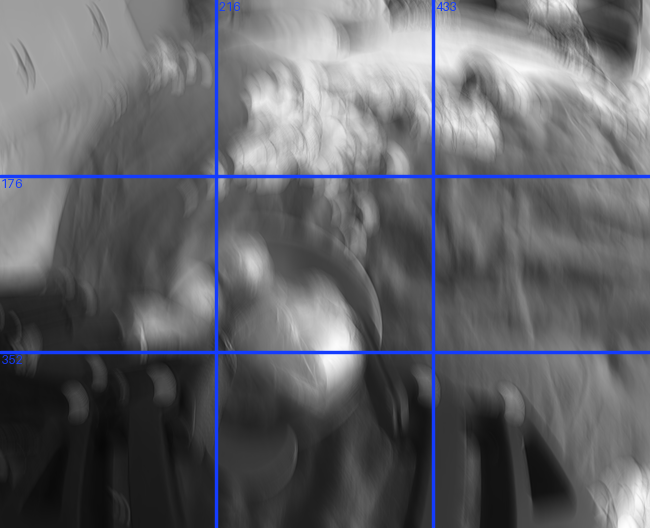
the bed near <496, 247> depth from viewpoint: 17 cm
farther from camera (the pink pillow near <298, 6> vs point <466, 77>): the pink pillow near <298, 6>
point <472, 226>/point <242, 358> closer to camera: point <242, 358>
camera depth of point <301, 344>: 9 cm
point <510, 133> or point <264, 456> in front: point <264, 456>
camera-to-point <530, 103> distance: 27 cm
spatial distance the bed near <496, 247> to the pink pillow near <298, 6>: 83 cm
